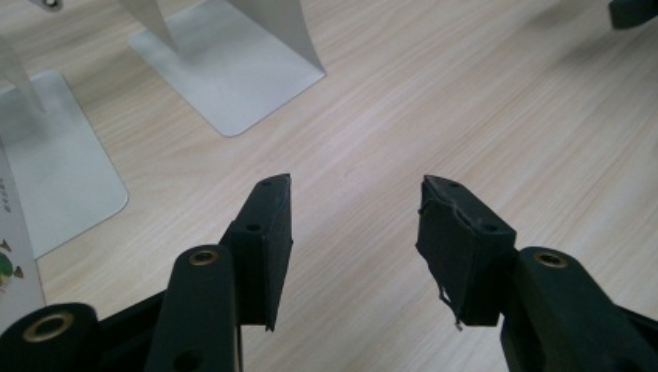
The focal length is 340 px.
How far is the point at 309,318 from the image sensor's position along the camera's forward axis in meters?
0.159

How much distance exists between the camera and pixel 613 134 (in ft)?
0.705

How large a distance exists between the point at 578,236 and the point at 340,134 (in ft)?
0.474

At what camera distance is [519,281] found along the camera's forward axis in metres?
0.069

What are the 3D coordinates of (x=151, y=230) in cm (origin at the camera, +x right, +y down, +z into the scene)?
(-9.5, 2.4, 18.0)

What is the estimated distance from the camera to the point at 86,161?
0.200 m

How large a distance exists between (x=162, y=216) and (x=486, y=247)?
0.549 ft

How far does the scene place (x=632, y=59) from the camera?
0.250 metres

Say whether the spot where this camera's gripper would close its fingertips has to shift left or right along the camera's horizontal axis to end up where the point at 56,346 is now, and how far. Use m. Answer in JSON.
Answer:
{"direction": "left", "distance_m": 0.051}

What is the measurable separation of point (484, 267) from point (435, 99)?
0.176 metres

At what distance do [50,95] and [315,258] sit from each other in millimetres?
214

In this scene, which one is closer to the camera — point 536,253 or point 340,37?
point 536,253

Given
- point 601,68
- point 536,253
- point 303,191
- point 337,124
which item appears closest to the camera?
point 536,253

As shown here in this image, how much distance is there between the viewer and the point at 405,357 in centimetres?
15.1

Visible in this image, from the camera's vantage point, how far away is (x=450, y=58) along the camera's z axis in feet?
0.819

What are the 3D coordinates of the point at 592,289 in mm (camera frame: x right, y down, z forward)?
(47, 19, 60)

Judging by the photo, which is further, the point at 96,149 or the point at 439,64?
the point at 439,64

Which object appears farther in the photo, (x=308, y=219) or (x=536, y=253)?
(x=308, y=219)

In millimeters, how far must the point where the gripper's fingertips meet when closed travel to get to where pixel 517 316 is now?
56

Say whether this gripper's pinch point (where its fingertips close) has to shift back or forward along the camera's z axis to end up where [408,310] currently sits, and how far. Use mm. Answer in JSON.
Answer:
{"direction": "forward", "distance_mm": 47}

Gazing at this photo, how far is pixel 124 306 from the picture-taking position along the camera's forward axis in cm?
16.0

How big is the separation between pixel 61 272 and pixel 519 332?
0.658ft

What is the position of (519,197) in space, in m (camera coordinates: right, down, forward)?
(0.109, 0.007, 0.192)

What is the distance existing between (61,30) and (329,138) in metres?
0.237

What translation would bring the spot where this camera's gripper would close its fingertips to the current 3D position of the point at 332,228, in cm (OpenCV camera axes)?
(-0.8, 1.5, 6.8)

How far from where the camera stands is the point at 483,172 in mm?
200

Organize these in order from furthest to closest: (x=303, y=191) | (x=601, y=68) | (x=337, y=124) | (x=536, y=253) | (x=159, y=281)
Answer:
(x=601, y=68), (x=337, y=124), (x=303, y=191), (x=159, y=281), (x=536, y=253)
